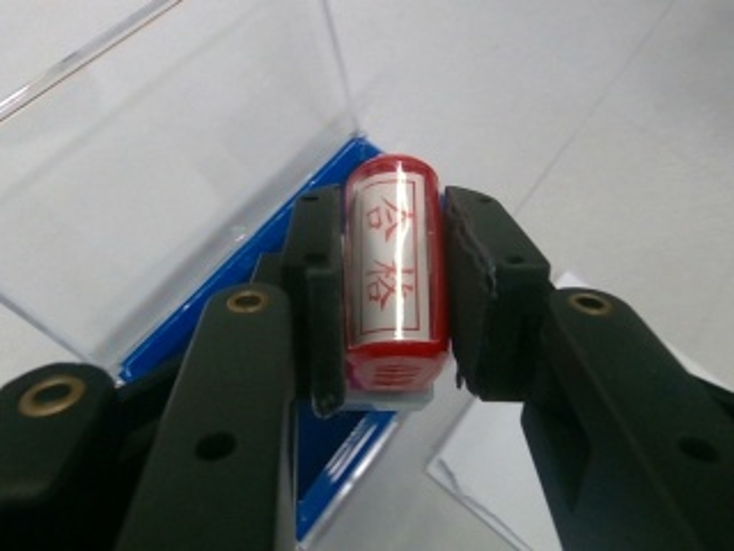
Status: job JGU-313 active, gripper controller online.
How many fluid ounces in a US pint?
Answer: A US pint is 16 US fluid ounces.
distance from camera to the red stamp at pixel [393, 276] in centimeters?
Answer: I'd say 10.0 centimeters.
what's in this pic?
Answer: A close-up of a black gripper pinching a small red cylinder with a white label, with a clear and blue box behind it.
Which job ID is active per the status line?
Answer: Job JGU-313.
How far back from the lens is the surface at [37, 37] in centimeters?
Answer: About 23.7 centimeters.
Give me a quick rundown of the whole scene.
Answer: A dark two-jaw gripper is holding a small red cylinder with a white label marked in red characters. Behind it is a clear box with a blue part along its base, on a pale surface. Something white and flat, like paper, lies at the lower right.
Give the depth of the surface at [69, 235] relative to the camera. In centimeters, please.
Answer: About 19.7 centimeters from the camera.
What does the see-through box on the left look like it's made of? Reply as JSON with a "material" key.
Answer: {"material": "clear plastic"}
